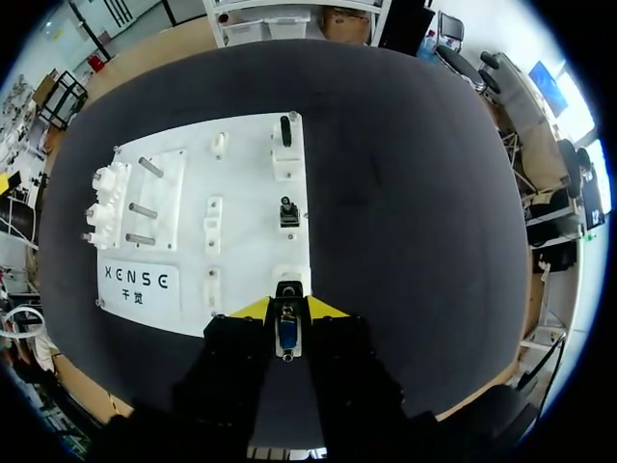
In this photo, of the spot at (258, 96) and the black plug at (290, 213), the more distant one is the spot at (258, 96).
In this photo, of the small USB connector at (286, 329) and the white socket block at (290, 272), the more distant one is the white socket block.
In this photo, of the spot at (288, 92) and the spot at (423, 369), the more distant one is the spot at (288, 92).
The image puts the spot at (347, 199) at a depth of 8.3 inches.
